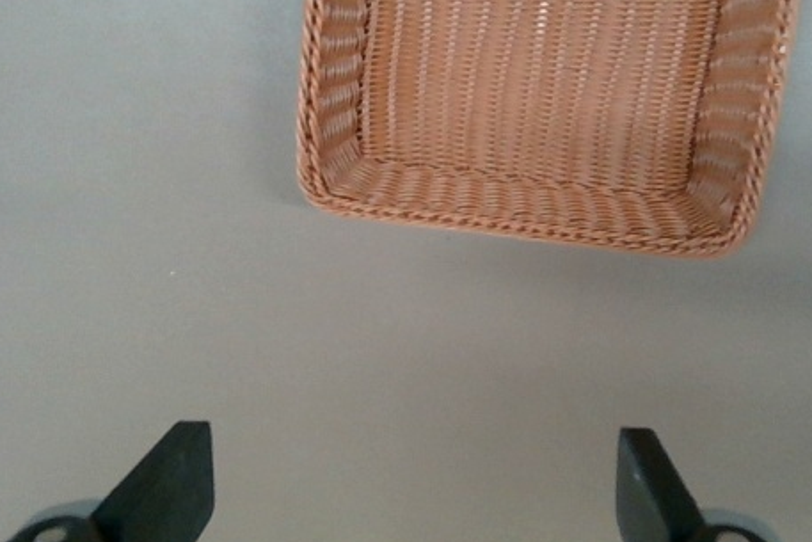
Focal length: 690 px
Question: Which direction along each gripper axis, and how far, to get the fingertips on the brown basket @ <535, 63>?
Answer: 7.0 cm right, 14.1 cm up, 40.0 cm forward

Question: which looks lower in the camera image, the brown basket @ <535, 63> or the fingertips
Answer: the fingertips

